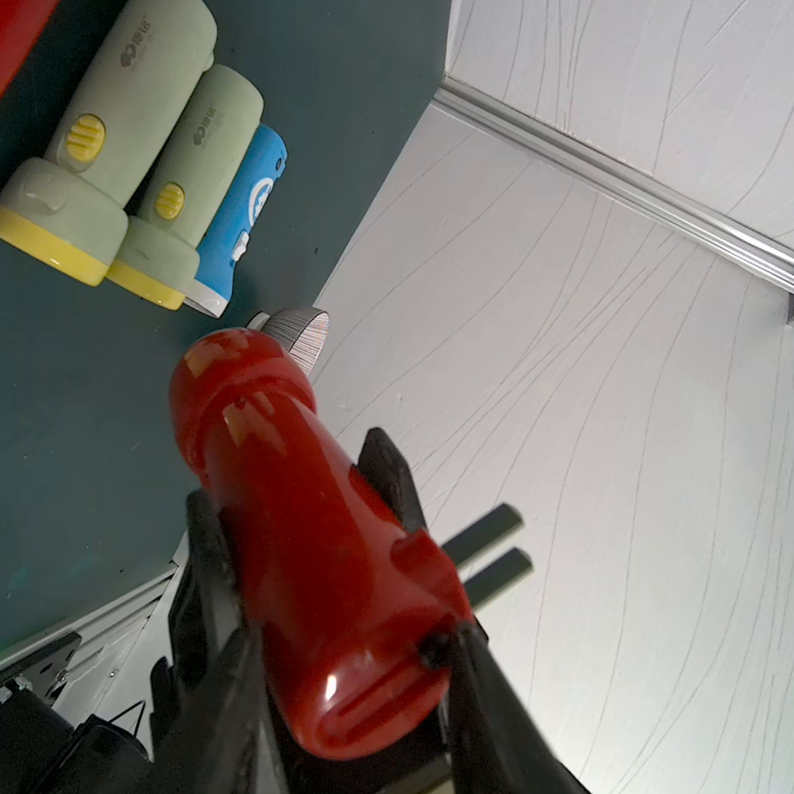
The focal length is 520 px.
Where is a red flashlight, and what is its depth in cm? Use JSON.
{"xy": [349, 588], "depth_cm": 9.2}
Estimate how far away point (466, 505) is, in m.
0.686
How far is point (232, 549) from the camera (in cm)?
11.7
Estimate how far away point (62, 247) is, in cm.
20.0
